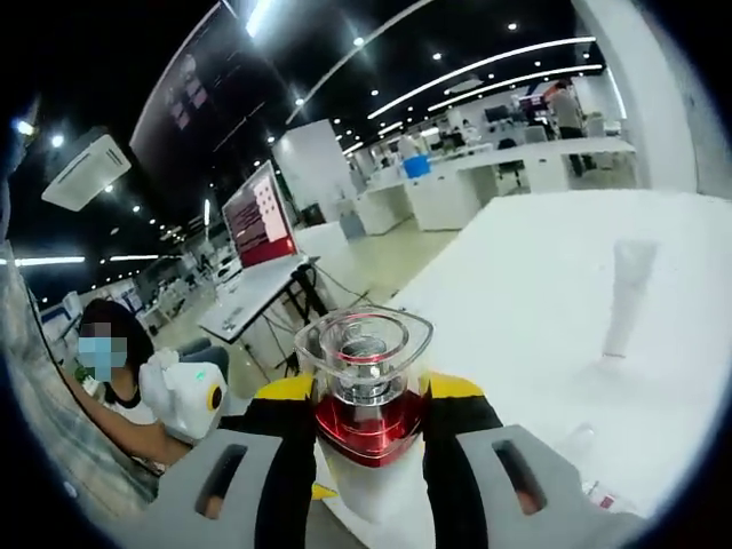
Please report the distance between the lens and the spot at column 471, row 312. Answer in meters. The depth of the spot at column 471, row 312 is 0.43 m.
Give me the range from the camera to the spot at column 541, row 178. Answer in meters. The range from the camera to the spot at column 541, row 178 is 1.63 m.
From the camera, how far is the spot at column 475, row 230, in meters? The distance between the lens and the spot at column 475, row 230 is 0.75 m.
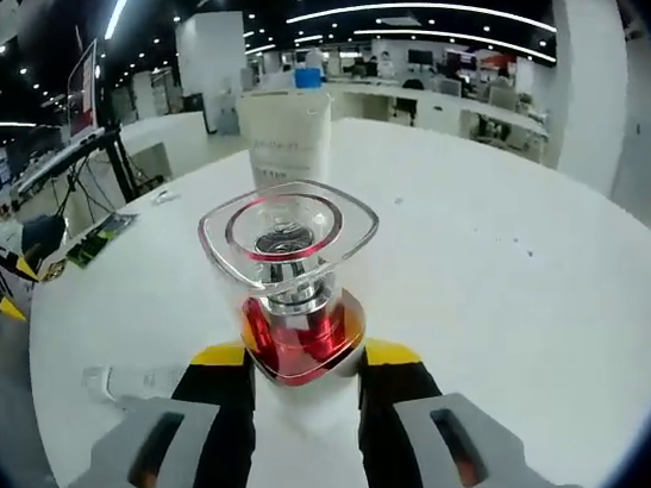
Please report the distance between the lens and the spot at column 176, row 41. Answer in meters. The depth of the spot at column 176, row 41 is 3.03 m.
Give me the range from the camera to the spot at column 479, row 155. Answer in meters. The range from the camera to the spot at column 479, row 155 is 0.59 m.
From the camera, how far is the spot at column 105, row 246, in meters? The distance between the lens and the spot at column 105, row 246 is 0.31 m.
